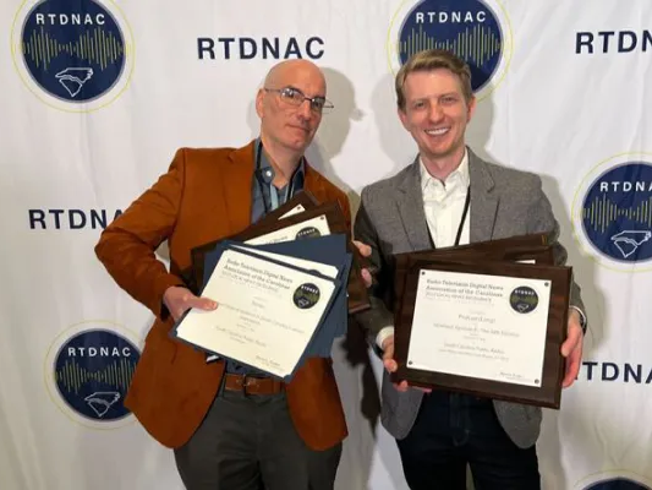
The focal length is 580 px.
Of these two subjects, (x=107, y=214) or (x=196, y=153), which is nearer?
(x=196, y=153)

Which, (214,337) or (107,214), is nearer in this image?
(214,337)

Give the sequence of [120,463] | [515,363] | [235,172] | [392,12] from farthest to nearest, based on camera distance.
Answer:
1. [120,463]
2. [392,12]
3. [235,172]
4. [515,363]

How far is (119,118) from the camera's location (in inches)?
71.7

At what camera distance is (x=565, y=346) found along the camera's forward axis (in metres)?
1.18

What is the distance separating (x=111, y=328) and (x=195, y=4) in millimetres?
1061

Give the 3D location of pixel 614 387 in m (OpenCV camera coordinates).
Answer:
(0.93, 0.46, 1.83)

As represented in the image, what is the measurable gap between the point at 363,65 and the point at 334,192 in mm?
471

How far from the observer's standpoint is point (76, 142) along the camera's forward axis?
1.85 meters

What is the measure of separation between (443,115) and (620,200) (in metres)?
0.78

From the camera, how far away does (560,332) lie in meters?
1.17

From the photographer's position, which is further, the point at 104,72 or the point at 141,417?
the point at 104,72

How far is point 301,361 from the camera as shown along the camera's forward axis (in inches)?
47.4

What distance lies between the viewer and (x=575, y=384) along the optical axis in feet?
6.07

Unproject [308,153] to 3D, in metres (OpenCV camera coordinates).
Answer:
(-0.05, -0.28, 1.80)

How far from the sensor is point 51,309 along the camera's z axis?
1945mm

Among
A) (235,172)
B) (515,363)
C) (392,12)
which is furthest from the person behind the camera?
(392,12)

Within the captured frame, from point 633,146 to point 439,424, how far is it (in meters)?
1.03

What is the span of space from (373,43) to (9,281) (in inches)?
54.7

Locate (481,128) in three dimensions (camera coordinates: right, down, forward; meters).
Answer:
(0.47, -0.36, 1.74)

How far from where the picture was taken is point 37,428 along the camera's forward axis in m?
2.03

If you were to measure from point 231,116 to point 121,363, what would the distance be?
900mm

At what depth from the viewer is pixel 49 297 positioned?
1.94 meters
